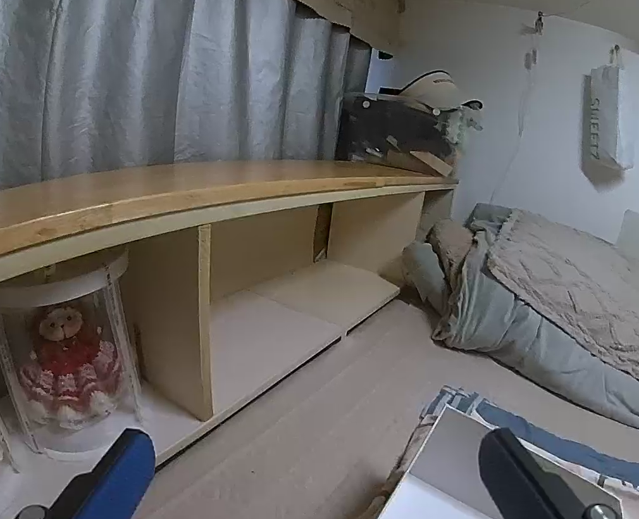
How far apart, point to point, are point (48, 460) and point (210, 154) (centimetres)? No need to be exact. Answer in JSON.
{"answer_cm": 60}

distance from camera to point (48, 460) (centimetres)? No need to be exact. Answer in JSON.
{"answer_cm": 32}

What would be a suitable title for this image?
Bedroom with a Low Wooden Shelf

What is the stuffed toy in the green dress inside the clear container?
The stuffed toy inside the clear container appears to be a bear, but its dress is red and pink rather than green.

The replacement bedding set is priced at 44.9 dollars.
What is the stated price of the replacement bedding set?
The replacement bedding set is priced at 44.9 dollars.

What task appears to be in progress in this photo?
Possibly tidying a bedroom

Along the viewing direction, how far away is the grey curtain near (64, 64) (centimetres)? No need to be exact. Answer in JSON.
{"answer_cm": 43}

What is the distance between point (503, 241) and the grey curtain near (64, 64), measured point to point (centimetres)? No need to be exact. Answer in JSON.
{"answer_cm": 95}

